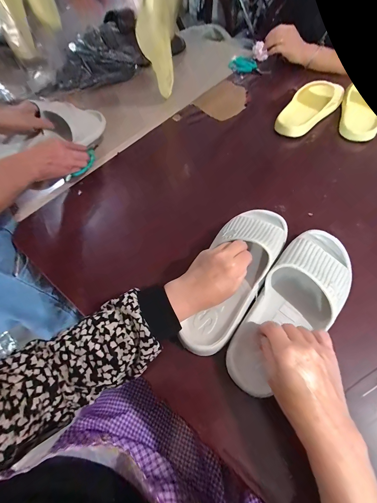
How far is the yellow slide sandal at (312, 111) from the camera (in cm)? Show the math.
Edge pixels: (277, 133), (337, 84)
Real size ~ 20.0 cm
Size in pixels = sqrt((337 - 277)**2 + (133 - 84)**2) = 77 px
Focal length ~ 230 px
Distance = focal length * real size / size in pixels = 230 * 20.0 / 77 = 59.7 cm
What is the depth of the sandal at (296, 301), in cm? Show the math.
Edge pixels: (339, 240), (239, 387)
Real size ~ 25.3 cm
Size in pixels = sqrt((339 - 239)**2 + (387 - 240)**2) = 178 px
Distance = focal length * real size / size in pixels = 230 * 25.3 / 178 = 32.7 cm
